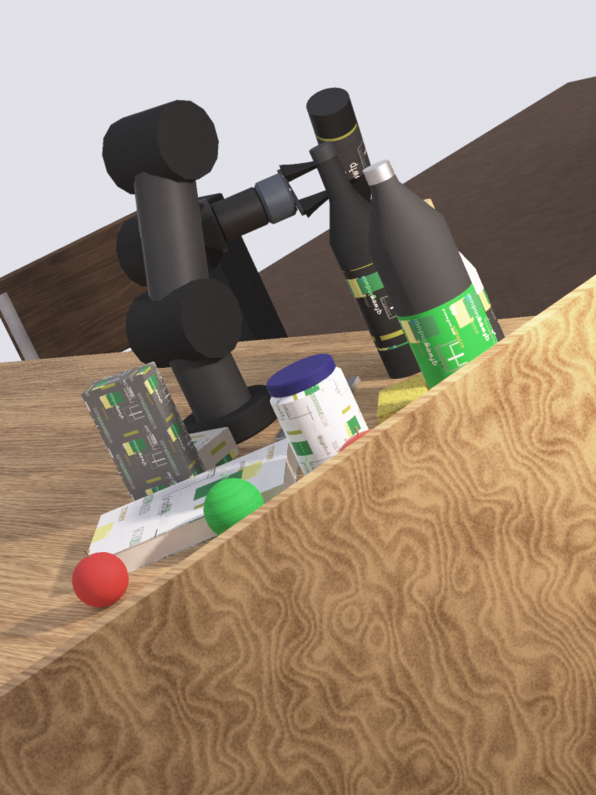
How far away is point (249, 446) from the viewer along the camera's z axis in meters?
2.60

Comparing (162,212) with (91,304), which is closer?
(162,212)

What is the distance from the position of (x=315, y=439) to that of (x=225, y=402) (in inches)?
16.64

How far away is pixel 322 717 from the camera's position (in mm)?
1694

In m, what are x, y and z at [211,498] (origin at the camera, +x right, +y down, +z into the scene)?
(-0.093, 0.109, 2.254)

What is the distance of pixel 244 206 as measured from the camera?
9.362 feet

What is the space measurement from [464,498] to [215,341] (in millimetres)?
883

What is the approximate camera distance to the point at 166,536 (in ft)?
7.63

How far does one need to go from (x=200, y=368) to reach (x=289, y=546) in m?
0.97

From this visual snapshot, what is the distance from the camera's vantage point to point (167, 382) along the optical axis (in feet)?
10.21

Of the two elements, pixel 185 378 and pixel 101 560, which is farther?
pixel 185 378

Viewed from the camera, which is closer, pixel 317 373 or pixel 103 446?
pixel 317 373

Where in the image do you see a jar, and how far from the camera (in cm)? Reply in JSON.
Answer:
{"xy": [314, 409], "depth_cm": 223.0}

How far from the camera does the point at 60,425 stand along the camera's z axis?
124.13 inches

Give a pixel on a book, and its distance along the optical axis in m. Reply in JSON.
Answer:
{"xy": [182, 508], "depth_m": 2.377}

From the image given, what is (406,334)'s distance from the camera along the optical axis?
2.23 metres

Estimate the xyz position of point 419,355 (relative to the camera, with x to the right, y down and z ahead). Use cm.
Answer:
(12.9, -4.5, 223.2)

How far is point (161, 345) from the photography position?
2626 millimetres

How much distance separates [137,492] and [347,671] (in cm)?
84.8
